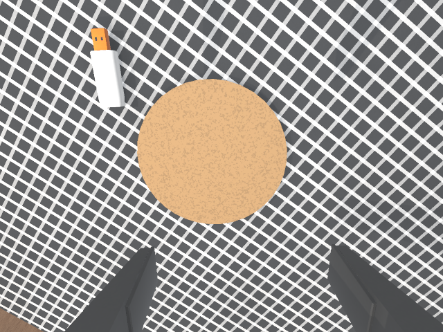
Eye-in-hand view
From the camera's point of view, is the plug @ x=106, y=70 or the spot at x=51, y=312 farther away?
the spot at x=51, y=312
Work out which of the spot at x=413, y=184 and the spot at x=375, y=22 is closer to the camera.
the spot at x=375, y=22
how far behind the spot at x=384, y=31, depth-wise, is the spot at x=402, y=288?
0.053 metres
